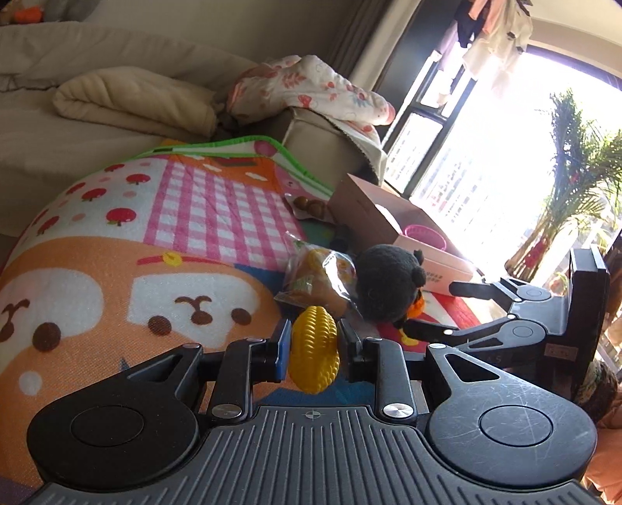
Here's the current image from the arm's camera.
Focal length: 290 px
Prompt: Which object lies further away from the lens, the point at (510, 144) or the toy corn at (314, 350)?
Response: the point at (510, 144)

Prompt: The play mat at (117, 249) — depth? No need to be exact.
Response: 20 cm

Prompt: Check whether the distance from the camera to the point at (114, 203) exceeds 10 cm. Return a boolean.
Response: true

